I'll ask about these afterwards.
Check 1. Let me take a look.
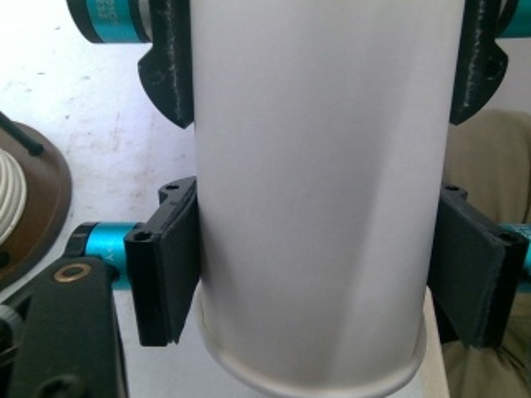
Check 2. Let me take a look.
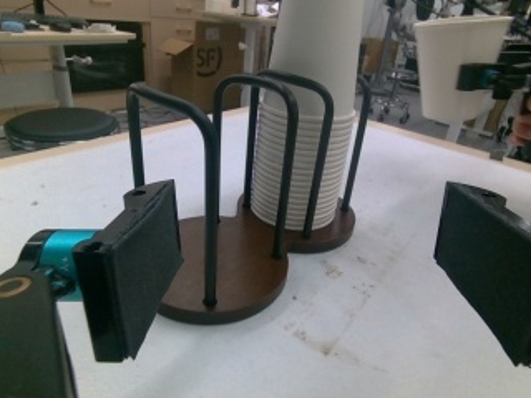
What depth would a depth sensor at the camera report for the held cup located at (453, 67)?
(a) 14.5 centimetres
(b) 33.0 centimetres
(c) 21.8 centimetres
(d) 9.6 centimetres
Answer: (b)
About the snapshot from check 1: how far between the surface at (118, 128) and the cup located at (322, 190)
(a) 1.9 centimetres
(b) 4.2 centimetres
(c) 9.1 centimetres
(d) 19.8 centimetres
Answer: (d)
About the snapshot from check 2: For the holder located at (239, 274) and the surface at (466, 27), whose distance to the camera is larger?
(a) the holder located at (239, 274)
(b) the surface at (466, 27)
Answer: (b)
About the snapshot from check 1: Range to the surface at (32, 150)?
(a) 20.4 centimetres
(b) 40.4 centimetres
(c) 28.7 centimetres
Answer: (a)
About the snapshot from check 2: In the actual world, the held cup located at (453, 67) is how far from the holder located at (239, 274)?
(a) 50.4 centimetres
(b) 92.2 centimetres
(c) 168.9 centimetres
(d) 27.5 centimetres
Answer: (d)
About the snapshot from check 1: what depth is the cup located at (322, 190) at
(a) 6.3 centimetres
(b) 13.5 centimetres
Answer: (a)
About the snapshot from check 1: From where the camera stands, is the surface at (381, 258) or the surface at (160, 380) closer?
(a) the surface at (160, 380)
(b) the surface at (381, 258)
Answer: (b)
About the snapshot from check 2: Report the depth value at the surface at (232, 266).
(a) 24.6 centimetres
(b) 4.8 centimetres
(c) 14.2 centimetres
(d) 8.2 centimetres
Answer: (a)
